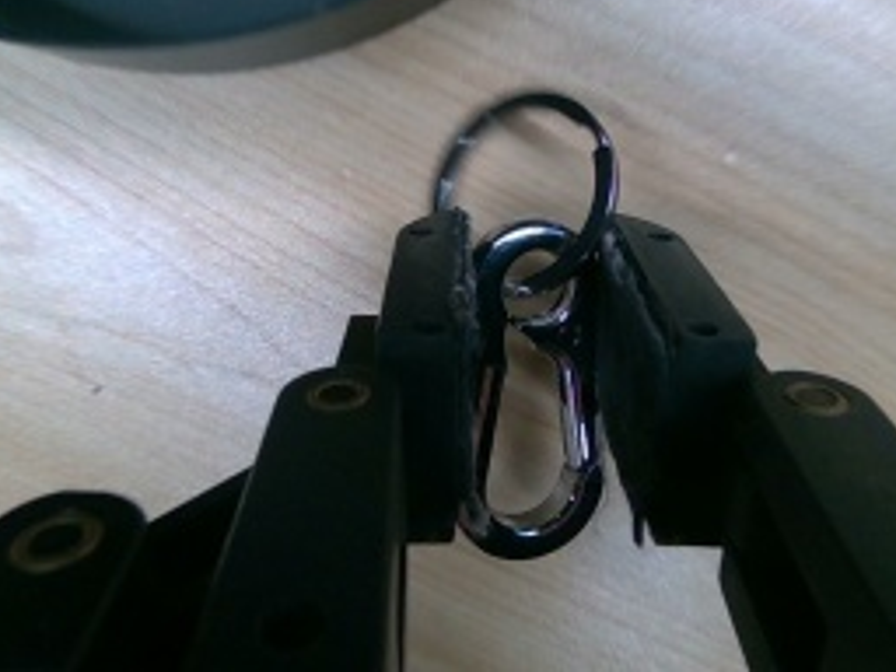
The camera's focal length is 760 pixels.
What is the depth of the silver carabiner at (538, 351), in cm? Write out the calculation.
Real size ≈ 4.3 cm
Edge pixels: (527, 559), (545, 223)
Size in pixels = sqrt((545 - 527)^2 + (559 - 223)^2) = 336 px
Depth = focal length * real size / size in pixels = 760 * 4.3 / 336 = 9.7 cm
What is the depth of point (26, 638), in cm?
4.9
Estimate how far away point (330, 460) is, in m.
0.063
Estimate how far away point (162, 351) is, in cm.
12.0
